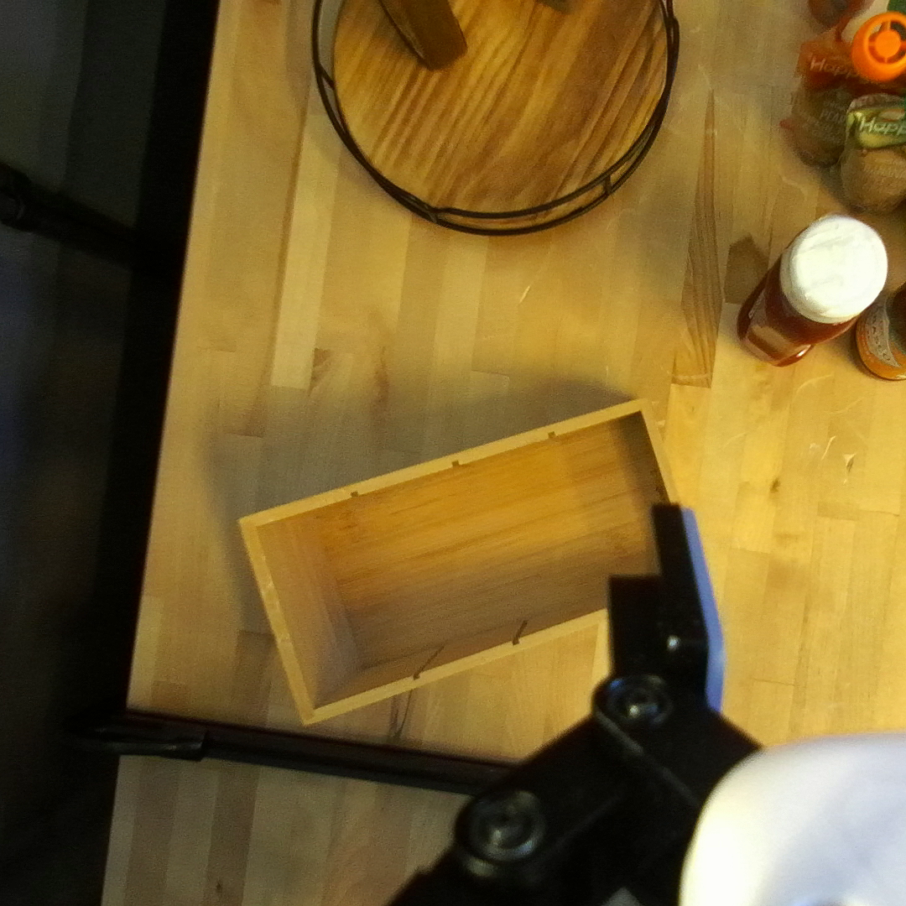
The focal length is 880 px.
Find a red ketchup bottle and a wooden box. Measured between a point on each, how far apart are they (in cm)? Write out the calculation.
Red ketchup bottle: pixel (821, 284), depth ≈ 46.7 cm
Wooden box: pixel (429, 567), depth ≈ 61.5 cm
Offset in the image plane ≈ 28.6 cm
Depth offset = 61.5 - 46.7 = 14.8 cm
Straight-line distance = √(offset in the image plane² + depth offset²) = √(28.6² + 14.8²) = 32.2 cm
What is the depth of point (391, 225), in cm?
62.5
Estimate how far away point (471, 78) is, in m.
0.598
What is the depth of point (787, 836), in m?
0.072
